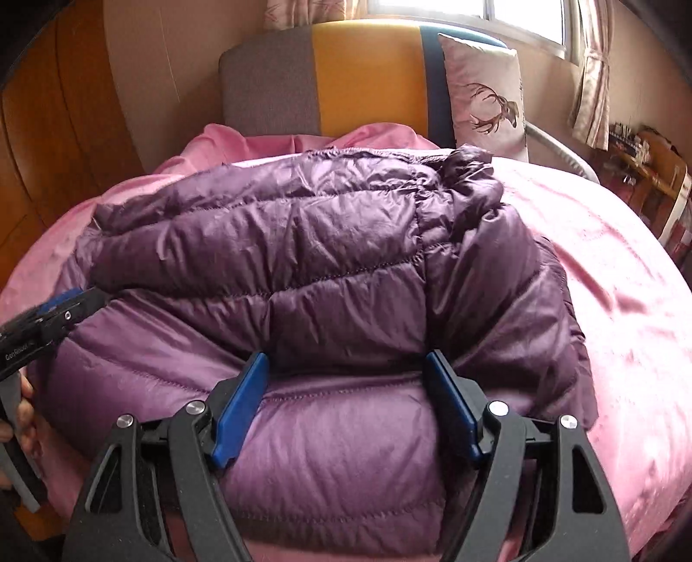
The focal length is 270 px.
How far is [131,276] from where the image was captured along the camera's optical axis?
0.381 feet

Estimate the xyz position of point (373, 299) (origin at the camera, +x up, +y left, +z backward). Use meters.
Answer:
(-0.004, -0.012, -0.114)

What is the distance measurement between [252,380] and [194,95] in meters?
1.409

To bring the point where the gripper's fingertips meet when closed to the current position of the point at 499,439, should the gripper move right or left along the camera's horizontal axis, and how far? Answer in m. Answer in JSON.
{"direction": "right", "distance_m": 0.040}

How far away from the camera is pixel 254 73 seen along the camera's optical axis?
2.207 feet

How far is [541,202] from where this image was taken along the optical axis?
0.242 m

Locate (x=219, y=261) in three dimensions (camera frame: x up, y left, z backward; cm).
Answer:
(1.4, 6.0, -11.7)

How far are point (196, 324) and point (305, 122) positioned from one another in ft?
2.948

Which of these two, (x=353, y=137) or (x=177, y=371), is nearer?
(x=177, y=371)

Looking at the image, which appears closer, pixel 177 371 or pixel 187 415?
pixel 187 415

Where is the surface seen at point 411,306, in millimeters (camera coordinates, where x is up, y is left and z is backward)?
(-7, -29, -113)

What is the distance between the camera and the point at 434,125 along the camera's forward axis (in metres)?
0.758

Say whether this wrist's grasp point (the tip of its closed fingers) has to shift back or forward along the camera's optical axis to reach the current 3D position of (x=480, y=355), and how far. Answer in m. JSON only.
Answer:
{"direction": "back", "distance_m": 0.026}

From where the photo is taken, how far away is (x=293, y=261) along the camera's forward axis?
0.119 meters

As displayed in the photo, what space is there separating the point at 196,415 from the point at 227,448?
0.014 m

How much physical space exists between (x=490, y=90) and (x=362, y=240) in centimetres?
89.4

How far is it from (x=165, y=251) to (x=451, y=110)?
37.16 inches

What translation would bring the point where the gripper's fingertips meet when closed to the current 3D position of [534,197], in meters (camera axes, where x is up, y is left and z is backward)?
(0.149, -0.228, -0.119)

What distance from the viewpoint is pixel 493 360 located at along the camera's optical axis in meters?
0.099

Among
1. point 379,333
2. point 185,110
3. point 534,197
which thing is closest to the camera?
point 379,333

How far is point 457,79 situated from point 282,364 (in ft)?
3.108

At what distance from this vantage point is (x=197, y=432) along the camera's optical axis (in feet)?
0.194

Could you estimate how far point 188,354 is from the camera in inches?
4.32

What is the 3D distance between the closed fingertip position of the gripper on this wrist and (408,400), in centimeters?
3.8

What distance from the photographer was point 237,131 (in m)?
0.796

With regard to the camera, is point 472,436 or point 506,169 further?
point 506,169

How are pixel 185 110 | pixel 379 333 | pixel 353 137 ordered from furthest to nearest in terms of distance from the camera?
pixel 185 110 → pixel 353 137 → pixel 379 333
